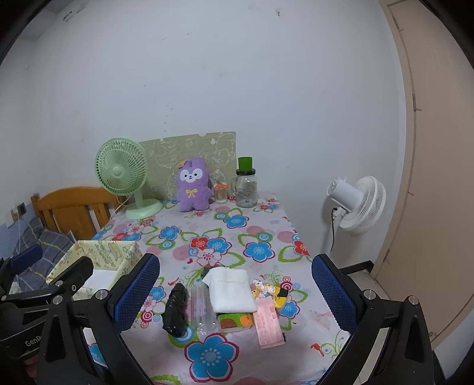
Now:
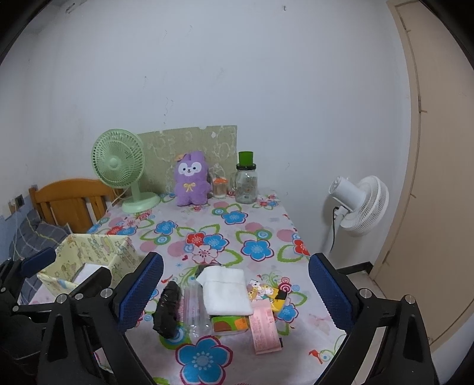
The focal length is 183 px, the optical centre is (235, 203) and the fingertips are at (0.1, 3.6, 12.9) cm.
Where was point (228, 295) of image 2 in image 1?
[233, 294]
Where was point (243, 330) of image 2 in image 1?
[248, 326]
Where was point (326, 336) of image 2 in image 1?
[327, 331]
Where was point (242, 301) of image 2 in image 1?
[246, 299]
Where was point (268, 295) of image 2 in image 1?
[270, 293]
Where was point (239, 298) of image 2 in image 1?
[243, 296]
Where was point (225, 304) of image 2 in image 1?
[230, 302]
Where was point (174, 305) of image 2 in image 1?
[182, 305]
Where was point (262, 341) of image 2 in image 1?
[266, 337]
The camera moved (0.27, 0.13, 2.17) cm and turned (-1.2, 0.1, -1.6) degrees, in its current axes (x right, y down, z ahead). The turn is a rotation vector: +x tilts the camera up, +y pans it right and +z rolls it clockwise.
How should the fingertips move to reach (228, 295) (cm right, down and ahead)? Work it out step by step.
Match in image 1: (233, 294)
Lens distortion: small
Without the rotation = (233, 294) rotated by (1.2, -0.1, 1.6) degrees = (230, 289)
Parallax in y = 289 - 295 = -6 px, too small to triangulate
Depth by eye ~ 25.2 cm
Right of the camera ~ -1.1 cm
Down from the camera ~ 14.0 cm
From the fingertips = (right, down, depth) - fingertips = (-1.1, 14.0, 25.2) - (0.1, 3.6, 12.9) = (-1.2, 10.4, 12.3) cm
Is that point where the fingertips would close? no
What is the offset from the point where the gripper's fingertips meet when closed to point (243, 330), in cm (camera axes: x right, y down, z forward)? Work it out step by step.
Match in image 1: (248, 326)
Lens distortion: too large to triangulate
Depth by eye ~ 22.7 cm
Right of the camera ~ 1.2 cm
Down from the camera ~ 19.1 cm
From the fingertips = (right, down, depth) - fingertips = (1.2, 19.1, 22.7) - (0.1, 3.6, 12.9) = (1.1, 15.5, 9.8) cm
Is that point where the fingertips would close? no
